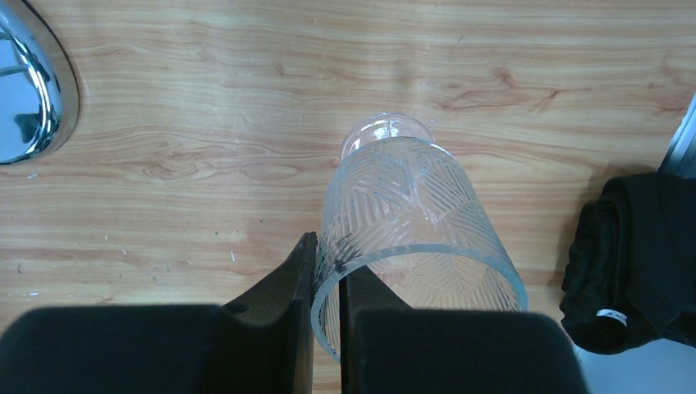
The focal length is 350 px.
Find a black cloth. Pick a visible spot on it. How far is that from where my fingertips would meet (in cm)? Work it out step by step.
Where the fingertips would meet: pixel (330, 241), depth ≈ 14.9 cm
Black cloth: pixel (631, 266), depth ≈ 25.5 cm
Ahead = object depth - fingertip depth = 25.5 - 14.9 = 10.6 cm
Right of the fingertips ≈ 21.6 cm
Down from the fingertips ≈ 3.3 cm
Straight-line distance = √(ahead² + right² + down²) = √(10.6² + 21.6² + 3.3²) = 24.3 cm
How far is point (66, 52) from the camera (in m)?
0.247
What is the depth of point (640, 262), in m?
0.251
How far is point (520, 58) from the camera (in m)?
0.243
